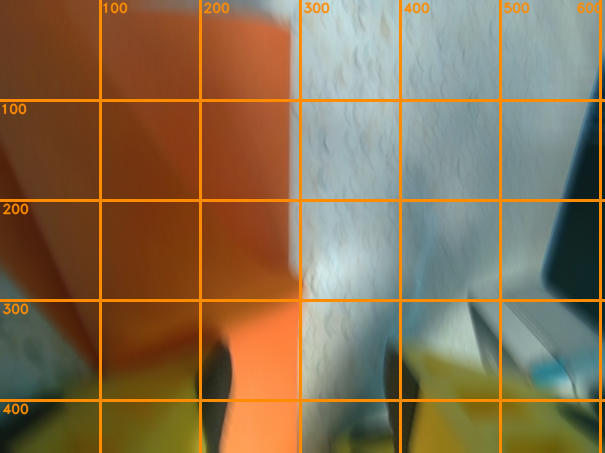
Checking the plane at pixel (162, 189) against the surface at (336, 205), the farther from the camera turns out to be the surface at (336, 205).
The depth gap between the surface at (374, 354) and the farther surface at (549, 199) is 0.238 m.
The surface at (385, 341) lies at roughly 0.173 m from the camera.
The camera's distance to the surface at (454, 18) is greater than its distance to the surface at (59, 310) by 0.081 m.
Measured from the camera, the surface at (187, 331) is 0.087 m away.
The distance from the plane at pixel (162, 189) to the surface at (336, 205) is 0.059 m.
